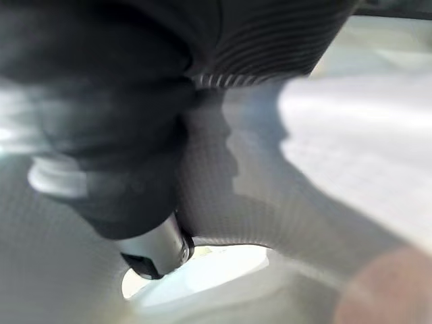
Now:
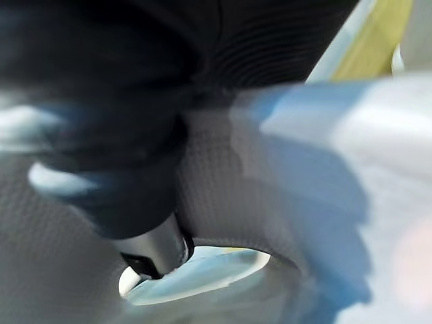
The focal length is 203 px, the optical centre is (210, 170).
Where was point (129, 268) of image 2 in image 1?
on the gripper
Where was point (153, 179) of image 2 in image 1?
on the gripper
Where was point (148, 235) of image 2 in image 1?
on the gripper
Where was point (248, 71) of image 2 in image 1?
on the gripper
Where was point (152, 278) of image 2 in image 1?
on the gripper
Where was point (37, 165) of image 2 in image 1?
moved
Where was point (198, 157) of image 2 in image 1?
moved
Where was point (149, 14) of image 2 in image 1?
on the gripper
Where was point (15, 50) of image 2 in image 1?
on the gripper
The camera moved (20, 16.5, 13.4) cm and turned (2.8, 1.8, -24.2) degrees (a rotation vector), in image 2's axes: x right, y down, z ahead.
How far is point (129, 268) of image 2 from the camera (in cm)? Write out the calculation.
Match in image 1: it moves with the camera, so can't triangulate
Depth ≈ 7.7 cm
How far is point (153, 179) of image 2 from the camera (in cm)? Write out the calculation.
Match in image 1: it moves with the camera, so can't triangulate
Depth ≈ 5.9 cm
